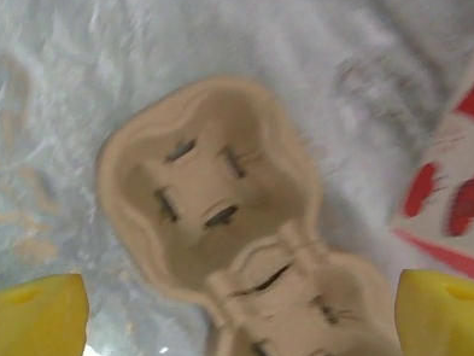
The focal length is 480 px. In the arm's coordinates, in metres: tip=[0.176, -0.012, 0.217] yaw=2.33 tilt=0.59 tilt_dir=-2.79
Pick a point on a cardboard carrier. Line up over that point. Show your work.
Cardboard carrier: at (203, 192)
Spot straight below the gripper: (160, 212)
Gap right in the picture ≈ 0.027 m
Gap up in the picture ≈ 0.009 m
Picture right, in the arm's axes = (cos(yaw), sin(yaw)) = (cos(2.33), sin(2.33)) = (-0.688, 0.725)
Picture up, in the arm's axes = (-sin(yaw), cos(yaw)) = (-0.725, -0.688)
Move = gap right × picture right + gap up × picture up = 0.027 × (-0.688, 0.725) + 0.009 × (-0.725, -0.688) = (-0.025, 0.013) m
New position = tip + move = (0.176, -0.012) + (-0.025, 0.013) = (0.151, 0.001) m
Distance to move = √((-0.025)² + 0.013²) = 0.028 m
Lined up already (within 0.02 m)? 0.028 ≥ 0.02, so no
